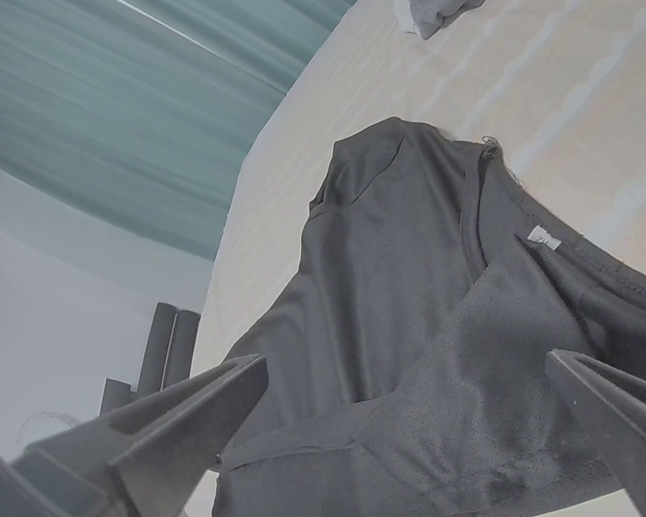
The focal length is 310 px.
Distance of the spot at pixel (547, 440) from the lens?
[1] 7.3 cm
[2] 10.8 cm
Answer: 2
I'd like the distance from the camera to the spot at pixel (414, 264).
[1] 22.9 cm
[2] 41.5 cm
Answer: 1
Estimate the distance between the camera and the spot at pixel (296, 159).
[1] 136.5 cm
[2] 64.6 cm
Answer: 2
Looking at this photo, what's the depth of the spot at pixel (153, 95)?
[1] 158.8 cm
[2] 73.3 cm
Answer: 1
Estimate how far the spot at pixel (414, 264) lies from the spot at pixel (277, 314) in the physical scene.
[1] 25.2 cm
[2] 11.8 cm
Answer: 1
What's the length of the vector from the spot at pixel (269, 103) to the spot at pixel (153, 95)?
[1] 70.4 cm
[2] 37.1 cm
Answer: 1
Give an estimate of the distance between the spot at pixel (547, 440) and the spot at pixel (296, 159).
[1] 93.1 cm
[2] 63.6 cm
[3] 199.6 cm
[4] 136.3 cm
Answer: 2
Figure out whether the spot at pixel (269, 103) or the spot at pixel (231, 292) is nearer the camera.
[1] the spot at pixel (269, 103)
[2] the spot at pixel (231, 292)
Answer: 2
